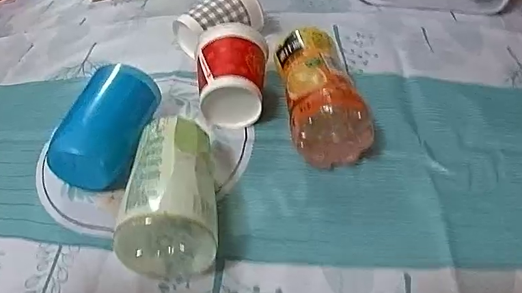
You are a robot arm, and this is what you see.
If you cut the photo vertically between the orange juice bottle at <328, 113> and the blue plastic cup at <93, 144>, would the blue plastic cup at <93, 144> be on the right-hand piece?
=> No.
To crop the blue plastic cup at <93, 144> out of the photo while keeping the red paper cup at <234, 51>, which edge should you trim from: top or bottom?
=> Bottom.
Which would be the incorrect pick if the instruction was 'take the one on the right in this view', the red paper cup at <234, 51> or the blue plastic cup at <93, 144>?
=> The blue plastic cup.
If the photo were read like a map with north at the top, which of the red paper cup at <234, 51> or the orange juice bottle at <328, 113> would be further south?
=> The orange juice bottle.
